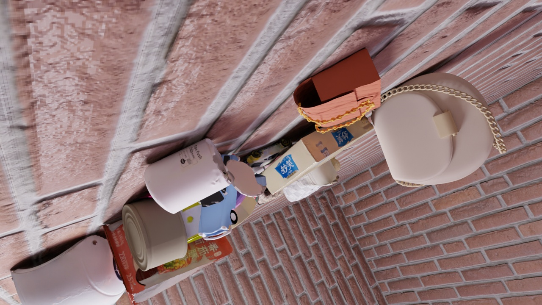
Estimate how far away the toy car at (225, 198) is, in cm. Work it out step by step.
Opposite edges: (223, 154), (216, 239)
Actual size ≈ 13.7 cm
Size in pixels = √((223 - 216)² + (239 - 154)²) = 85 px
Focal length ≈ 390 px
Depth = focal length × actual size / size in pixels = 390 × 13.7 / 85 = 62.9 cm
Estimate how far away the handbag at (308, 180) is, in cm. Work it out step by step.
Opposite edges: (285, 197), (340, 165)
Actual size ≈ 16.6 cm
Size in pixels = √((340 - 285)² + (197 - 165)²) = 64 px
Depth = focal length × actual size / size in pixels = 390 × 16.6 / 64 = 101.2 cm
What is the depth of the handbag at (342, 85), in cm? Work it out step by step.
Opposite edges: (300, 114), (377, 71)
Actual size ≈ 12.8 cm
Size in pixels = √((377 - 300)² + (114 - 71)²) = 88 px
Depth = focal length × actual size / size in pixels = 390 × 12.8 / 88 = 56.7 cm
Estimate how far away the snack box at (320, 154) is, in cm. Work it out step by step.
Opposite edges: (266, 180), (366, 118)
Actual size ≈ 24.1 cm
Size in pixels = √((366 - 266)² + (180 - 118)²) = 118 px
Depth = focal length × actual size / size in pixels = 390 × 24.1 / 118 = 79.7 cm
